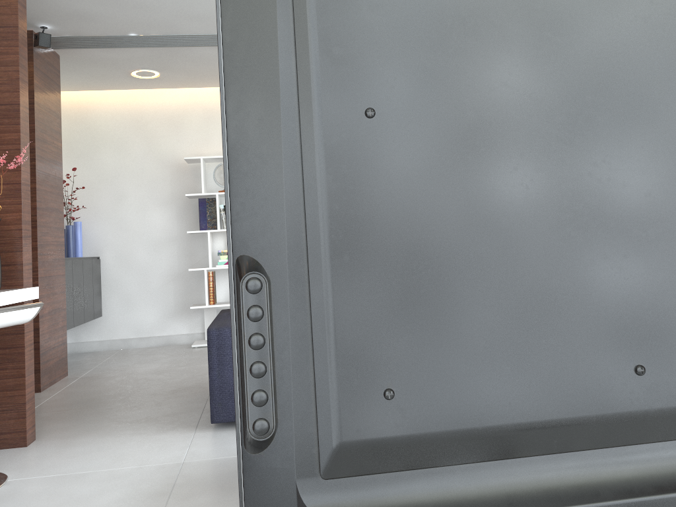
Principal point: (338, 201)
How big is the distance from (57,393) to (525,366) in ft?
13.8

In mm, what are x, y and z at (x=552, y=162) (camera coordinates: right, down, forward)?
(171, -32, 467)

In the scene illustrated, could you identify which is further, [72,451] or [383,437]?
[72,451]

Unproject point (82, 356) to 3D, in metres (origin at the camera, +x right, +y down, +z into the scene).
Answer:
(-2.38, 1.44, 5.43)

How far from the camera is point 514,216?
0.46 meters

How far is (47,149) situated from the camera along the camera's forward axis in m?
4.35

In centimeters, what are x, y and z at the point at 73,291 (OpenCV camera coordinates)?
(-222, 75, 489)

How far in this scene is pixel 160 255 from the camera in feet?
19.1

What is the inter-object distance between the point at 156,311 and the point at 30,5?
309 cm

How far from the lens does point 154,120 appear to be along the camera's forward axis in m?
5.93

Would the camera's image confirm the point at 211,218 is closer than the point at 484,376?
No

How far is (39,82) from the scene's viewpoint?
168 inches

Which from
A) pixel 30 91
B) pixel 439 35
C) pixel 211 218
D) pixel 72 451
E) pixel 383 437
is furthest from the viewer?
pixel 211 218

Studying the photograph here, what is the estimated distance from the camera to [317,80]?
1.47 ft

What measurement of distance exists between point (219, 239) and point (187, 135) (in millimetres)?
1123

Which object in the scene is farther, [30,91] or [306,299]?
[30,91]

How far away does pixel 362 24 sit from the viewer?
0.46m

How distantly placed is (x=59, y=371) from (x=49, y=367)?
21 cm

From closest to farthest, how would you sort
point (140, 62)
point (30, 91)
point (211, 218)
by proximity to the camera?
point (30, 91), point (140, 62), point (211, 218)

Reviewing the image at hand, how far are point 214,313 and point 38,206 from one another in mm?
2191

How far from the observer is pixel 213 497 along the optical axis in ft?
6.86

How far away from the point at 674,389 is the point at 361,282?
26cm

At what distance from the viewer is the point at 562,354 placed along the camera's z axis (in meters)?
0.45
